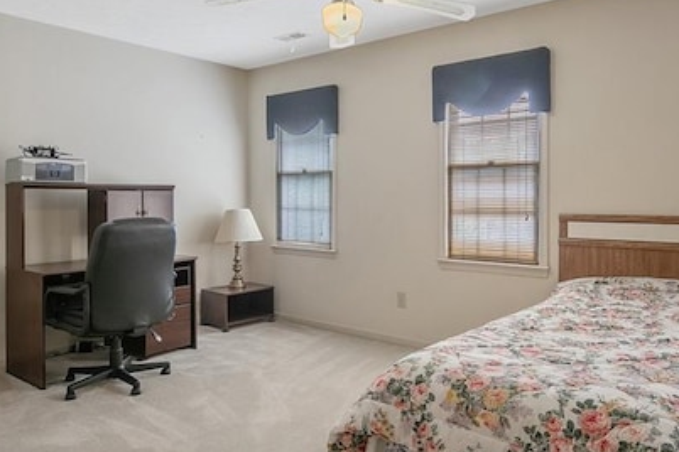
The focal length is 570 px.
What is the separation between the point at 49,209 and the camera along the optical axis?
4.40 metres

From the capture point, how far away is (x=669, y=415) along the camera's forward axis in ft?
4.67

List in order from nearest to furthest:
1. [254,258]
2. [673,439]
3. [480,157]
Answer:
[673,439] < [480,157] < [254,258]

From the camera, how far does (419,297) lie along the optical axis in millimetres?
4459

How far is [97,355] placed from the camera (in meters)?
4.45

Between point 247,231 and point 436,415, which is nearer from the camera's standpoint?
point 436,415

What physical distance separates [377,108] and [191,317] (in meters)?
2.25

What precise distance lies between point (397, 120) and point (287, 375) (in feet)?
7.05

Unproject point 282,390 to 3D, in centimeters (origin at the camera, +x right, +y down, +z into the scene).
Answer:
(-34, 103, 357)

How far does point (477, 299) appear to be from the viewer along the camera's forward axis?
13.5 feet

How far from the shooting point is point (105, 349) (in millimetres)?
4585

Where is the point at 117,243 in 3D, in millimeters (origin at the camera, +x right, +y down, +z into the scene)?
(-1292, 106, 3450)

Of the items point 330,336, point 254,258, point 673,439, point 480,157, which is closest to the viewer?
point 673,439

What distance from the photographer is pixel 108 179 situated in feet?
15.6

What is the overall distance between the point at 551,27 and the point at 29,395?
4020mm

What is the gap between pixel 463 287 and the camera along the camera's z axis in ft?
13.7

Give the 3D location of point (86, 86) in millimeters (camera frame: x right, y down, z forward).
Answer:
(-1955, -1085, 4628)

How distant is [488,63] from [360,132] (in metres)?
1.31

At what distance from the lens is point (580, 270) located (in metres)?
3.53

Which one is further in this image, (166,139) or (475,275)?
(166,139)

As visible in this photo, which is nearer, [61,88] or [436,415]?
[436,415]

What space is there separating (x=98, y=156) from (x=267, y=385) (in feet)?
7.85

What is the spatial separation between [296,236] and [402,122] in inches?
64.0
